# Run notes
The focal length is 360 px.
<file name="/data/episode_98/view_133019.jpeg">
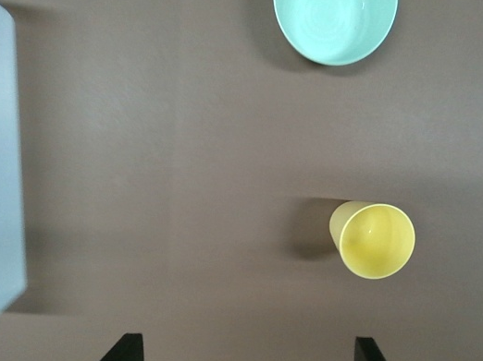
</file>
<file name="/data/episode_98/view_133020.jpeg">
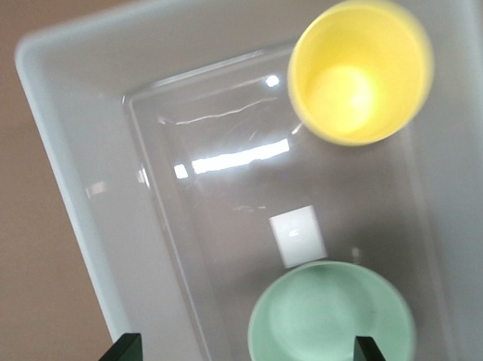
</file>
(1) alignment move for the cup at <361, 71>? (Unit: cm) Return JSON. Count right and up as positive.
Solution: {"right_cm": 7.8, "up_cm": 16.6}
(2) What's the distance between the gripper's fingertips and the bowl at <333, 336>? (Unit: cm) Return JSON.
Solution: {"result_cm": 15.7}
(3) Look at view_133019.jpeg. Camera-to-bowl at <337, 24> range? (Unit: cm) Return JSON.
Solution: {"result_cm": 38.2}
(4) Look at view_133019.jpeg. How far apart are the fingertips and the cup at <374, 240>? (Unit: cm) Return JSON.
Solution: {"result_cm": 28.4}
